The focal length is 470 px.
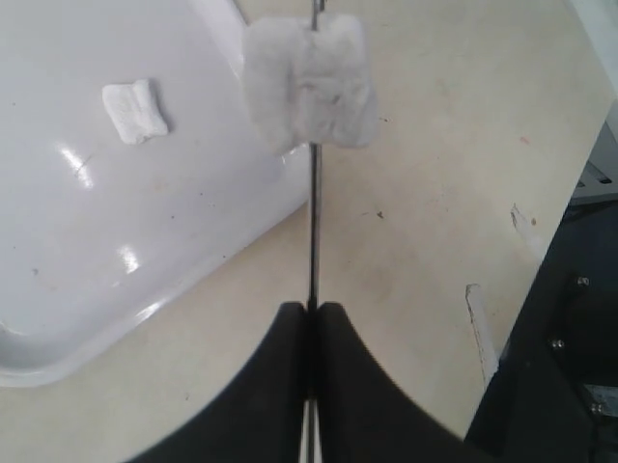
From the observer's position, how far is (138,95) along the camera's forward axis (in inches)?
9.15

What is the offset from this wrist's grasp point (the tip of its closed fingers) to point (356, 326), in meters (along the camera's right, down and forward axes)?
(0.028, 0.039, 0.171)

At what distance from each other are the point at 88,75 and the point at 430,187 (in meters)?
0.245

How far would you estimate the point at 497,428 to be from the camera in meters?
0.348

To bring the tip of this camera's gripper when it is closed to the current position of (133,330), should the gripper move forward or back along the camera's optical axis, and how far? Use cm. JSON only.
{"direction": "forward", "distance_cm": 9.3}

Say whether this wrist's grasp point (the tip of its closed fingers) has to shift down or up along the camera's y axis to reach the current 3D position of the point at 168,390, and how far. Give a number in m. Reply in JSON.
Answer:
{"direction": "down", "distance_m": 0.050}

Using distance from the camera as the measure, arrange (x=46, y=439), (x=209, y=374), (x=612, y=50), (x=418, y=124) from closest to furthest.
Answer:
1. (x=46, y=439)
2. (x=209, y=374)
3. (x=418, y=124)
4. (x=612, y=50)

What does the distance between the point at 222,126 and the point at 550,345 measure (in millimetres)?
299

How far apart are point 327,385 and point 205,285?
164 millimetres

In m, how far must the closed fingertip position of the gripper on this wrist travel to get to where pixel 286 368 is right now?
0.036

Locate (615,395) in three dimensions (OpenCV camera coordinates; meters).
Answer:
(0.237, 0.143, 0.369)

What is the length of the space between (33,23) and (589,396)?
451 millimetres

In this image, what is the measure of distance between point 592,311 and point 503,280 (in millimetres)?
66

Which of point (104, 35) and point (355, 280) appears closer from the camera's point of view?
point (104, 35)

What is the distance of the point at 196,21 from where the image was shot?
0.264 m

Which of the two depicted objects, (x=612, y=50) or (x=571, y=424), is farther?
(x=612, y=50)

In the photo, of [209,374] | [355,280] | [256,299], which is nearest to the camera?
[209,374]

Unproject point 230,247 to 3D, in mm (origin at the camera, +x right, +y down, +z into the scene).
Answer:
(-39, 19, 243)

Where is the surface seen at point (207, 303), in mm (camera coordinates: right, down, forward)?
(-50, 46, 236)

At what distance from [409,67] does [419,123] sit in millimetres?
48

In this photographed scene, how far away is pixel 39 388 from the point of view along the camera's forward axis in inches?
7.36

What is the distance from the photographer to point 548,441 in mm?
362

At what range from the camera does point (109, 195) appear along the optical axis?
0.217 metres

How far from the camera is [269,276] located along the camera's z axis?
0.261 metres

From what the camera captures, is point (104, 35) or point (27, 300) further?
point (104, 35)

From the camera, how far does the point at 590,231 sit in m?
2.383

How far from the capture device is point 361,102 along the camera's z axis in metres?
0.101
